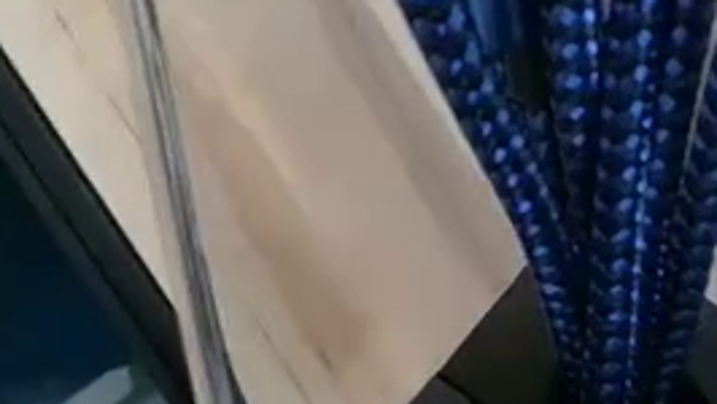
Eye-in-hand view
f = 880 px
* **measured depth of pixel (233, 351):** 22.1 cm
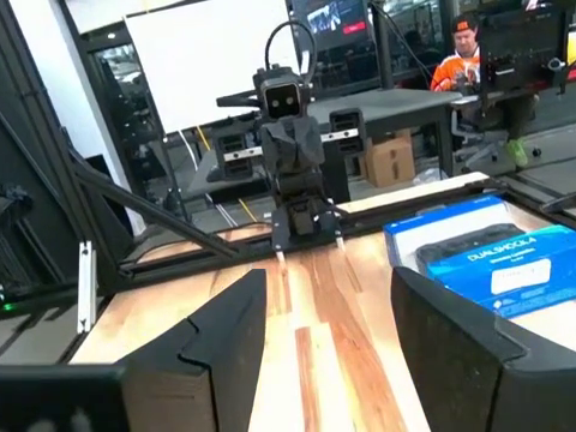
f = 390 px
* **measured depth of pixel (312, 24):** 121.3 cm
